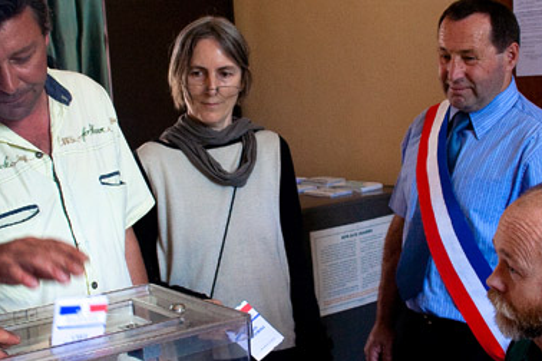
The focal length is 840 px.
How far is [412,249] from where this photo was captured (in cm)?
207

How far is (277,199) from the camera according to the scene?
208 centimetres

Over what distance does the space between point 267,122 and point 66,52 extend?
0.95 meters

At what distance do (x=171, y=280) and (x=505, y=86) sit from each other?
37.5 inches

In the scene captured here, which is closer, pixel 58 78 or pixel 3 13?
pixel 3 13

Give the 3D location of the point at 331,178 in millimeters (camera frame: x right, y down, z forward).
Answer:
(231, -8, 3188)

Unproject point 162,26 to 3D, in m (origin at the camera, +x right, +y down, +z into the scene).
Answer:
(-0.47, -0.66, 3.60)

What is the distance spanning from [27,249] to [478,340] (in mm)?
1183

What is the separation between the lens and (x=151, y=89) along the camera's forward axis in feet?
11.8

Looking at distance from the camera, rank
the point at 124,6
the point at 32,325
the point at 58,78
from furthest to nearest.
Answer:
the point at 124,6
the point at 58,78
the point at 32,325

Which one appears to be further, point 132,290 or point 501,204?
point 501,204

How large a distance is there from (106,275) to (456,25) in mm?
1102

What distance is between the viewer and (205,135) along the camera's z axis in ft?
6.77

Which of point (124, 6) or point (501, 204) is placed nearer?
point (501, 204)

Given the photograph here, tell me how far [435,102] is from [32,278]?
6.68 ft

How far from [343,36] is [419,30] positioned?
41 centimetres

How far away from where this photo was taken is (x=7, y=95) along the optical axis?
1.41 metres

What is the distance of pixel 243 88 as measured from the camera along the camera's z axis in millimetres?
2159

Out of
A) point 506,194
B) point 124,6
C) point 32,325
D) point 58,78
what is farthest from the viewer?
point 124,6

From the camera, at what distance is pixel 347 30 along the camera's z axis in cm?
325

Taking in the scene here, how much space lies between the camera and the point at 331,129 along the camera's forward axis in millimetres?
3395

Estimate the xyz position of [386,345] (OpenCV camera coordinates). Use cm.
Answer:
(32, 45, 230)

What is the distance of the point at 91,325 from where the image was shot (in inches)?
43.3
